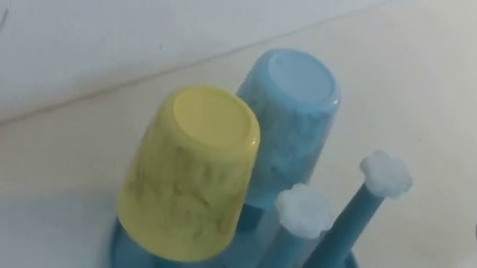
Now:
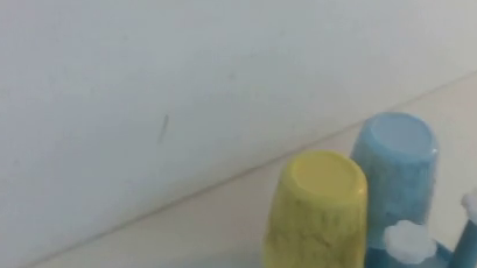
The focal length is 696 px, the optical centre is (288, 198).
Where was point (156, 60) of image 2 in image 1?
out of view
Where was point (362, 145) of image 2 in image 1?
[253, 83]
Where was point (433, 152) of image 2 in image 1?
[334, 103]
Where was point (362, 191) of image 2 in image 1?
[254, 143]
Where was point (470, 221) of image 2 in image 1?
[365, 188]
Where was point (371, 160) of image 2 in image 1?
[264, 103]
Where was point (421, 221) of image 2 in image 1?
[307, 180]
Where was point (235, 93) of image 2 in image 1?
out of view
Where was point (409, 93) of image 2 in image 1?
[288, 26]
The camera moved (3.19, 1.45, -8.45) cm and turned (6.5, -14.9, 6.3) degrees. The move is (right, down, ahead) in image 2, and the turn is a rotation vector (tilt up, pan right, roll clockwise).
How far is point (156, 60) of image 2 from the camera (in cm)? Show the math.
Same point in image 1: out of view, so can't triangulate
Depth by eye ~ 53.1 cm
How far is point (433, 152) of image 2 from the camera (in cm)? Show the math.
Same point in image 1: (334, 103)
Lens distortion: small
Without the rotation = (334, 103) rotated by (-6.5, 14.9, -6.3) degrees = (515, 165)
Shift in x = 515 - 433 = 82 px
Pixels from centre = 515 - 288 = 227 px
Depth = (focal length * move right - pixels from centre * move ahead) / shift = (696 * 3.19 - 227 * (-8.45)) / 82 = (2220.24 - (-1918.15)) / 82 = 4138.39 / 82 = 50.5 cm
